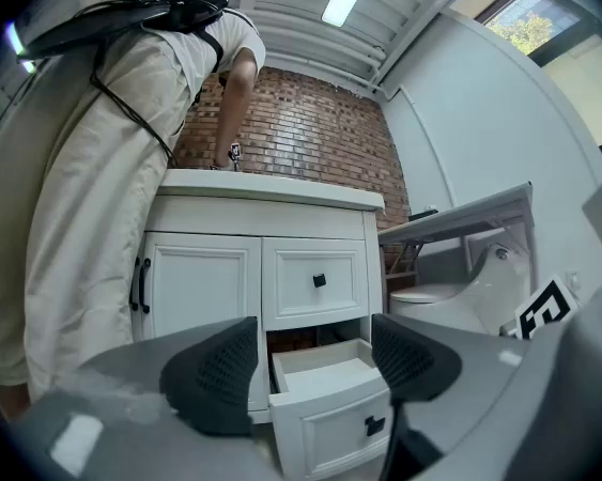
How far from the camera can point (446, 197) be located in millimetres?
818

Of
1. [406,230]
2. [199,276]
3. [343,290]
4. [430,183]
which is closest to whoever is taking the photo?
[199,276]

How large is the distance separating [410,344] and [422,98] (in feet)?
5.702

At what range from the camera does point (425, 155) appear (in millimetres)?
936

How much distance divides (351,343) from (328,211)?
14.49 inches

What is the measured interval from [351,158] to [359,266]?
0.936 meters

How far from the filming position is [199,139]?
2.717ft

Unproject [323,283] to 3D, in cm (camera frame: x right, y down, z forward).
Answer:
(5.4, 10.6, 38.4)

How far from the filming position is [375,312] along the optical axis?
417mm

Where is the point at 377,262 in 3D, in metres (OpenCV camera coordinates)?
(0.227, 0.067, 0.447)

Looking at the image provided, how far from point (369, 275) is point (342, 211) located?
0.654 ft

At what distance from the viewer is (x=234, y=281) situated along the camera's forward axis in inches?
13.87

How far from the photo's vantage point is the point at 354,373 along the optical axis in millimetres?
366

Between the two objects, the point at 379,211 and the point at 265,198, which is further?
the point at 379,211

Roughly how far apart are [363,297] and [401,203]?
39.81 inches

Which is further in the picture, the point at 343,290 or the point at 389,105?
the point at 389,105

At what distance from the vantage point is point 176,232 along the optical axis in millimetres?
335

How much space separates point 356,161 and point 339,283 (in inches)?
39.19

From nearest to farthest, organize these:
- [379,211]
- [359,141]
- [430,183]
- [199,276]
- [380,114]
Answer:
1. [199,276]
2. [379,211]
3. [430,183]
4. [359,141]
5. [380,114]

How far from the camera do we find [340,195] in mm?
414

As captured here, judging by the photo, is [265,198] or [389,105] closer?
[265,198]

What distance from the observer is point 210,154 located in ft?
2.729

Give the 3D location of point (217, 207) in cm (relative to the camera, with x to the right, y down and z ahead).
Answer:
(-20.4, -7.8, 36.6)
